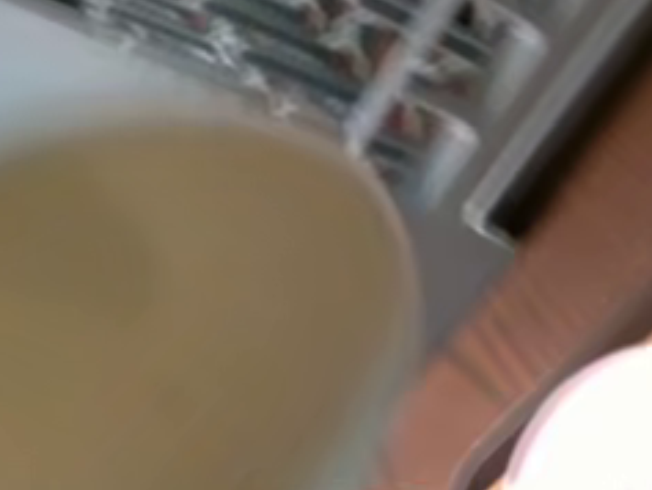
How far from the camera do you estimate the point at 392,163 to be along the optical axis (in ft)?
1.071

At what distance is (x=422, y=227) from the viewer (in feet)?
1.138

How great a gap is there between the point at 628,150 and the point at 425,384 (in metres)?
0.130

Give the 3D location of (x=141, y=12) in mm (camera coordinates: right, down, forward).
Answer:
(-122, -153, 583)

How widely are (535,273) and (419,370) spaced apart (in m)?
0.069

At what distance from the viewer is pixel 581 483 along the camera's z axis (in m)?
0.298

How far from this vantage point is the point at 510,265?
375mm

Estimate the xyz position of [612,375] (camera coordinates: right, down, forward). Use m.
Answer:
(0.084, 0.039, 0.273)

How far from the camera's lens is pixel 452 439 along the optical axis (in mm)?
380

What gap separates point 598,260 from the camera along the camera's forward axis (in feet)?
1.130

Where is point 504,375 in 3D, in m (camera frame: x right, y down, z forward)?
(0.071, 0.053, 0.365)

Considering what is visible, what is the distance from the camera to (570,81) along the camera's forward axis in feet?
1.078

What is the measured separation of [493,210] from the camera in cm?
35.4

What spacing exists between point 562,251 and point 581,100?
0.058 metres

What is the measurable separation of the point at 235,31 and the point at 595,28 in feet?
0.875

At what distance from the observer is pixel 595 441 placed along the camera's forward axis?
0.963 ft
